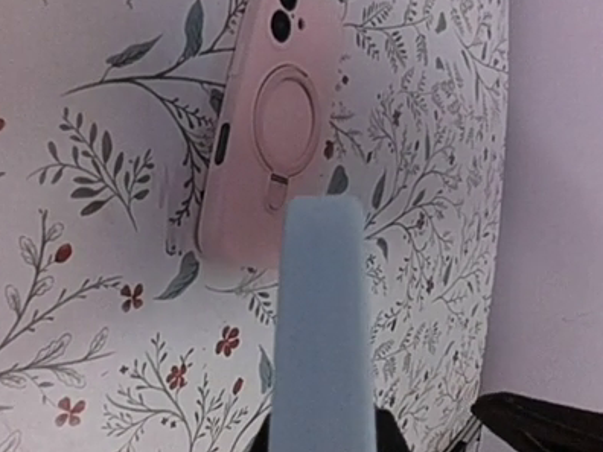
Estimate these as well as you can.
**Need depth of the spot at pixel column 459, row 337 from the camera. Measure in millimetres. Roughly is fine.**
595 millimeters

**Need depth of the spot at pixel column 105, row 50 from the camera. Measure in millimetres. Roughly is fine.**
179 millimeters

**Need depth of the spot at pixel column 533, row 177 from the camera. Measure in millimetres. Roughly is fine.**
698 millimeters

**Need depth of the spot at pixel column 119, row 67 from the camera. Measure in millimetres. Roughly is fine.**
185 millimeters

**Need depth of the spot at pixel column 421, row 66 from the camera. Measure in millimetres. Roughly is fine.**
414 millimeters

